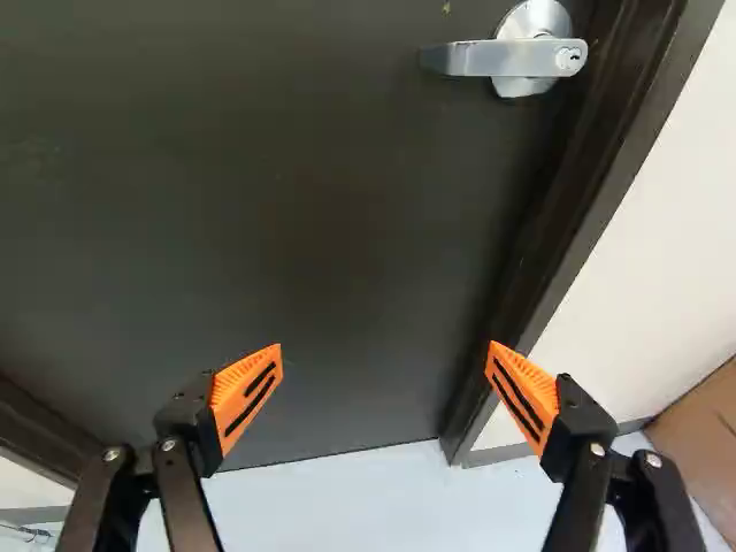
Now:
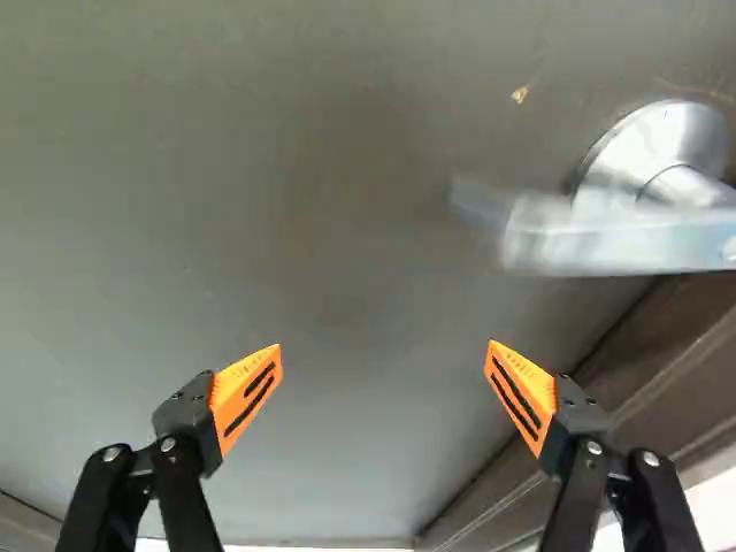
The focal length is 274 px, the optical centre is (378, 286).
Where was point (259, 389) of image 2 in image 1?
on the gripper
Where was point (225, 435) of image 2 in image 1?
on the gripper
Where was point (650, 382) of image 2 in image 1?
[554, 183]
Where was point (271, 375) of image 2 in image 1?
on the gripper
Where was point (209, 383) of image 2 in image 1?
on the gripper
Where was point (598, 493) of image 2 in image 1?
on the gripper
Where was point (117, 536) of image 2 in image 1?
on the gripper
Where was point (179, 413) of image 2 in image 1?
on the gripper
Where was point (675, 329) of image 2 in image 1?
[561, 144]
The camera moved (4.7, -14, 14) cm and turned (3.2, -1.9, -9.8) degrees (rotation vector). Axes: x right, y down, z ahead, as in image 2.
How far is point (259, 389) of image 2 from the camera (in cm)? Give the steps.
Same point in image 1: it moves with the camera, so can't triangulate
Depth ≈ 15.9 cm
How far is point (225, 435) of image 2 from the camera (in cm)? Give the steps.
Same point in image 1: it moves with the camera, so can't triangulate
Depth ≈ 12.6 cm
